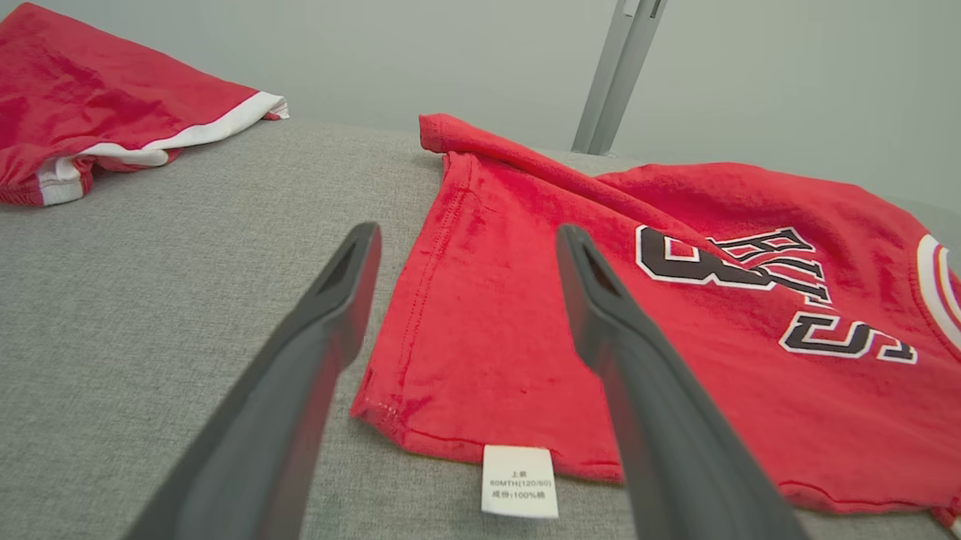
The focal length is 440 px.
the small white rectangular care label at (518, 486) width (real):
2.6 centimetres
the red fabric jersey at (825, 248) depth from viewpoint:
29.8 centimetres
the small white rectangular care label at (518, 486) to the red fabric jersey at (825, 248) straight line:
28.7 centimetres
